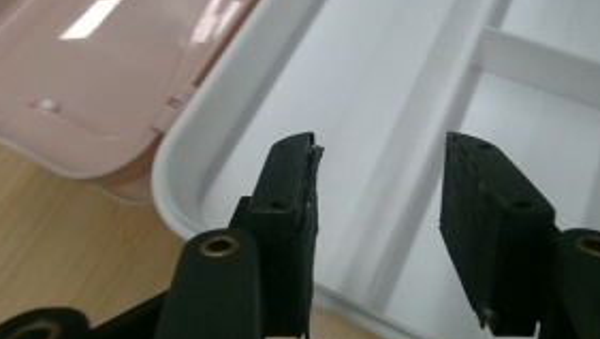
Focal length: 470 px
(1) Going by depth from the camera, is the surface at (408,105) the nearer one relative to the surface at (490,227)?
A: Yes B: No
Solution: B
(2) Distance from the surface at (408,105) to the surface at (233,71)?
A: 0.03 m B: 0.02 m C: 0.07 m
Solution: C
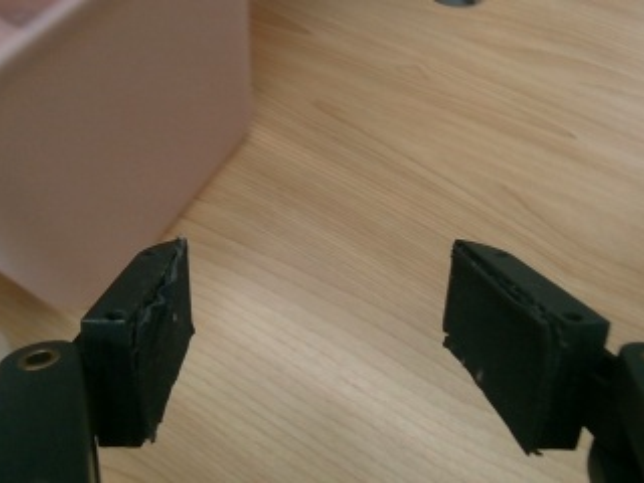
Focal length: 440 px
(3) Going by depth from the camera, is the surface at (119,451) the nearer one relative to the surface at (640,192)?
A: No B: Yes
Solution: B
(4) Distance from the surface at (25,260) to the surface at (312,182)?
A: 0.31 m B: 0.67 m C: 0.14 m
Solution: C
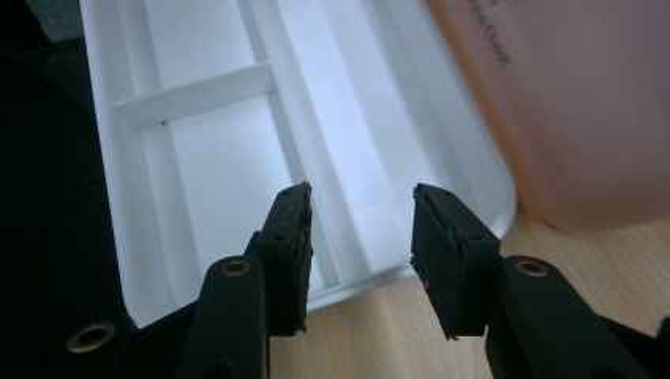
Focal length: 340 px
(5) Going by depth from the camera, is the surface at (187,65) the nearer one relative to the surface at (323,326)?
A: No B: Yes
Solution: A
(6) Distance from the surface at (555,168) to the surface at (323,326)?
A: 0.17 m B: 0.12 m
Solution: B
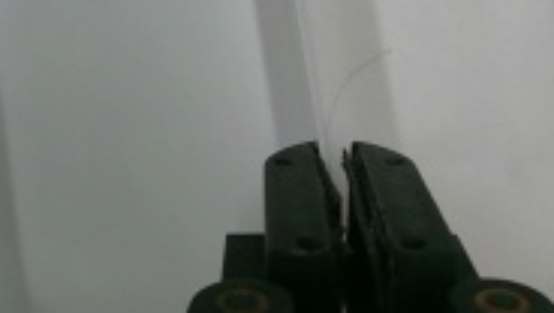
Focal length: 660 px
(7) Distance from the surface at (85,272) to the surface at (233,82)?
A: 0.05 m B: 0.02 m C: 0.08 m D: 0.03 m
Solution: A
